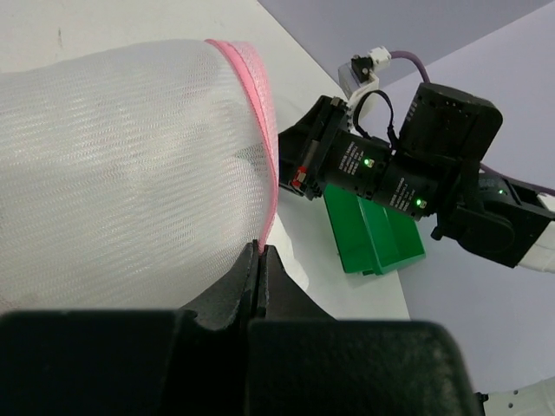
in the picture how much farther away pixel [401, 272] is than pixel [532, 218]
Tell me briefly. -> Looks like 0.558 metres.
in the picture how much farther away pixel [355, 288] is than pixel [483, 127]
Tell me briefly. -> Looks like 0.293 metres.
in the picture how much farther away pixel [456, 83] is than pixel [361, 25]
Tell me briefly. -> Looks like 0.109 metres.
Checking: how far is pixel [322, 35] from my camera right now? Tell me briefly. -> 0.718 metres or so.
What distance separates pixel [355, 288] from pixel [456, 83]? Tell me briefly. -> approx 0.592 metres
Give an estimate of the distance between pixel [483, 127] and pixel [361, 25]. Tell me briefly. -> Roughly 0.547 metres in a straight line.
